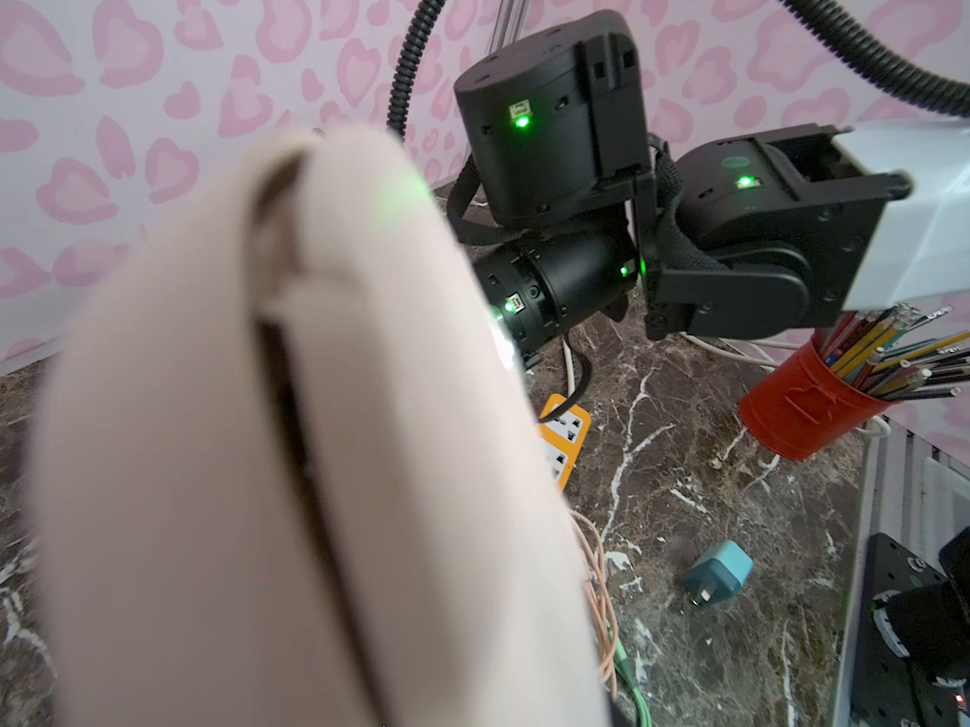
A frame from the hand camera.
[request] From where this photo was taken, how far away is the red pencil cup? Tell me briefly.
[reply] Roughly 0.479m from the viewpoint.
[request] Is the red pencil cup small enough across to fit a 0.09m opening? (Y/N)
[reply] N
